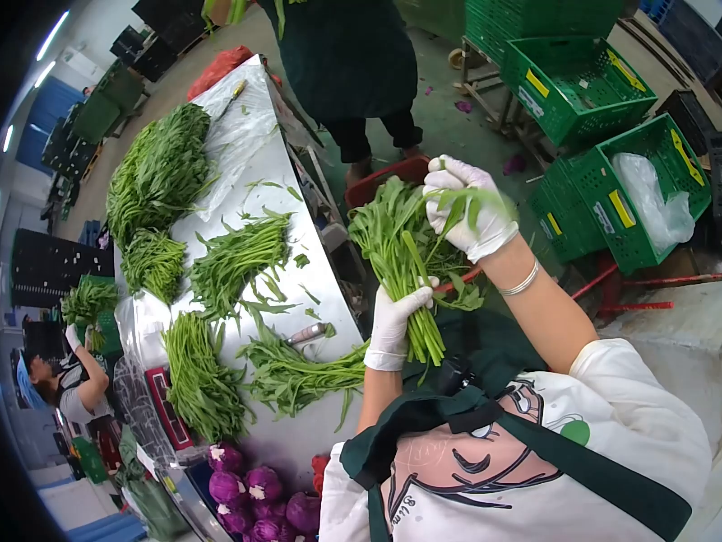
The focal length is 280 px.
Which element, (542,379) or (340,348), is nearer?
(542,379)

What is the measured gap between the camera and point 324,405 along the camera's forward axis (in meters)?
0.592

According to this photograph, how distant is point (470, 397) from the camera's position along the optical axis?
0.228m

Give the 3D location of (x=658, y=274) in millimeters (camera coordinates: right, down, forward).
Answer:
(1468, 6, 771)

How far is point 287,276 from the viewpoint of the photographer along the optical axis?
658 millimetres

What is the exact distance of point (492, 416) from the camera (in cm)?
21.6

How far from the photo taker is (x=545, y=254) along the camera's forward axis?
1141 mm

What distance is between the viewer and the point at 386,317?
0.349 m

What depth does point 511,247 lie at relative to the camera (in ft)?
0.809

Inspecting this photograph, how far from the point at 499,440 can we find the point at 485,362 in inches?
5.88

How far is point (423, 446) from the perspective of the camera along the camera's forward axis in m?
0.234

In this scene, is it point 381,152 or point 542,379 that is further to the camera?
point 381,152

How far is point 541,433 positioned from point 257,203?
767mm

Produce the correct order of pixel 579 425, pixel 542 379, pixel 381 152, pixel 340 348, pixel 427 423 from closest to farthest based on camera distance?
pixel 579 425 < pixel 542 379 < pixel 427 423 < pixel 340 348 < pixel 381 152

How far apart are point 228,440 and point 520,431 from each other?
858 millimetres

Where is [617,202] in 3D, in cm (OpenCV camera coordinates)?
(73.2, -20.9, 52.6)

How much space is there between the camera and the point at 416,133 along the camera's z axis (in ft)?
4.084

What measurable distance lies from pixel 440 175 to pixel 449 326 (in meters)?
0.372

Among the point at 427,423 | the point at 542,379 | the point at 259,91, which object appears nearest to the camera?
the point at 542,379

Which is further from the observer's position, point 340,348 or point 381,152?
point 381,152

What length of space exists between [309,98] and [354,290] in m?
0.611

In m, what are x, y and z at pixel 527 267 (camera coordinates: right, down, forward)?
(0.171, -0.004, 0.250)

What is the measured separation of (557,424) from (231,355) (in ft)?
2.466
